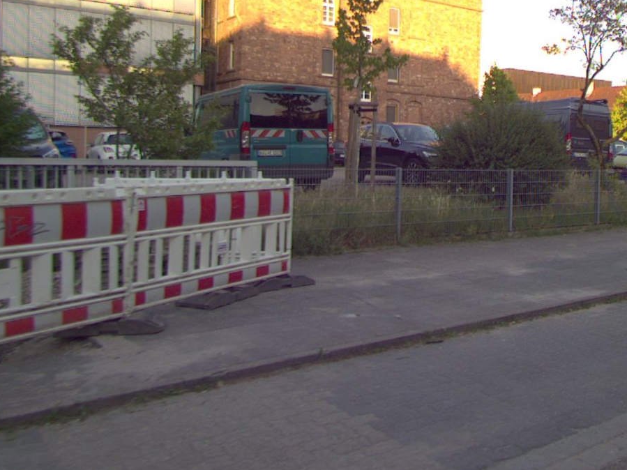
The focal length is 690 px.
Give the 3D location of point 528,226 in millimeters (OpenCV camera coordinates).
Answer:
(3834, -116, 12021)

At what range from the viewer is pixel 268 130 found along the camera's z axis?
13675 mm

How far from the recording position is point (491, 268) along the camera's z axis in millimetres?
8325

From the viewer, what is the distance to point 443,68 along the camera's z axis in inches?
2244

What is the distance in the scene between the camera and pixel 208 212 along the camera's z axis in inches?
249

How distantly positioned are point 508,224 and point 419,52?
46427 millimetres

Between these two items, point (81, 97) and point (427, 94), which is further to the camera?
point (427, 94)

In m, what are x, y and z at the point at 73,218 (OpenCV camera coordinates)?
(-1.67, -0.13, 5.19)

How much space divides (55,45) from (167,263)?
4900mm

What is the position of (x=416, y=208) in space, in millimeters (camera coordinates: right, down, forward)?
(1648, -405, 10982)

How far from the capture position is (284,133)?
1381cm

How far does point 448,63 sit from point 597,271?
5188cm

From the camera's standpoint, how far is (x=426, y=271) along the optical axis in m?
8.24

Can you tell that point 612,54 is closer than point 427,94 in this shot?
Yes

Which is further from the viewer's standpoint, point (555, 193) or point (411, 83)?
point (411, 83)

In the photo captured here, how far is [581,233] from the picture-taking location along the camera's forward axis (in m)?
12.0

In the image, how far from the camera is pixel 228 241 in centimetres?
758

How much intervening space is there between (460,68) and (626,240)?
4934cm

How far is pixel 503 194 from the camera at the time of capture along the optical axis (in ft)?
44.5

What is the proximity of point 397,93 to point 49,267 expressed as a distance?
166ft

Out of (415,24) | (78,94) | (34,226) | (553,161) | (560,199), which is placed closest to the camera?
(34,226)

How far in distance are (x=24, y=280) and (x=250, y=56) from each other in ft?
146

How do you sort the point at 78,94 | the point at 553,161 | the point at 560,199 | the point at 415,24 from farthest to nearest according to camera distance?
the point at 415,24 > the point at 560,199 > the point at 553,161 > the point at 78,94
